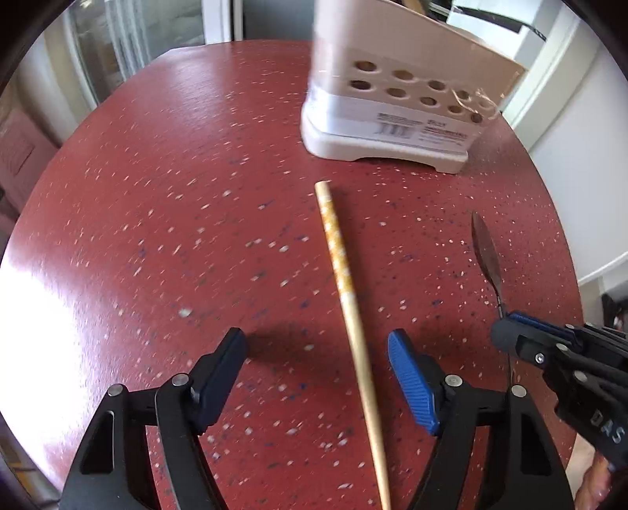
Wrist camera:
1. Where in the image can you see a white utensil holder?
<397, 114>
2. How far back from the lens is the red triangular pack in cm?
I don't see a red triangular pack.
3. How far would I have to move to get from the surface at <222, 461> to the surface at <445, 181> in a straight line in cm?
Roughly 26.6 cm.
